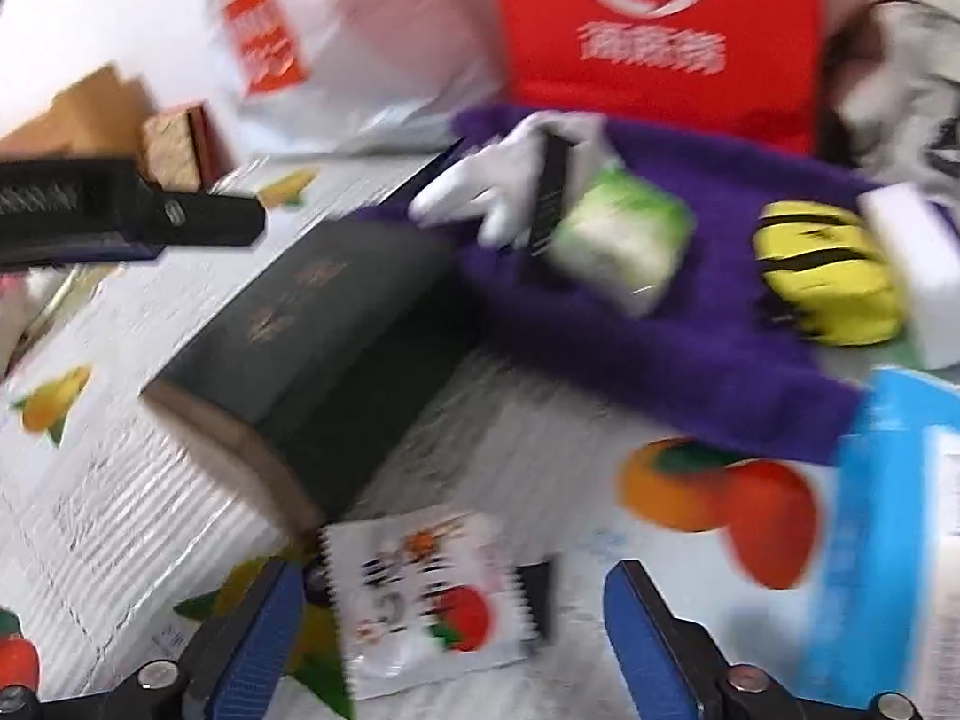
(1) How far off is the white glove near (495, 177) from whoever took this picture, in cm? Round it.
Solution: 27 cm or so.
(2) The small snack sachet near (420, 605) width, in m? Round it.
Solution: I'd estimate 0.06 m.
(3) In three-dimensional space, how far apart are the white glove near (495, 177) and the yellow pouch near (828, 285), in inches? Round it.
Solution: My estimate is 7 in.
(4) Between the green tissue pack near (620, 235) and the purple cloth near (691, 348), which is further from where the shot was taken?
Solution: Looks like the green tissue pack.
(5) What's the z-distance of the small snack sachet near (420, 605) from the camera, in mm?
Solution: Maybe 176 mm.
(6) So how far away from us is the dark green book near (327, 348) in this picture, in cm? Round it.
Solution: 18 cm, roughly.
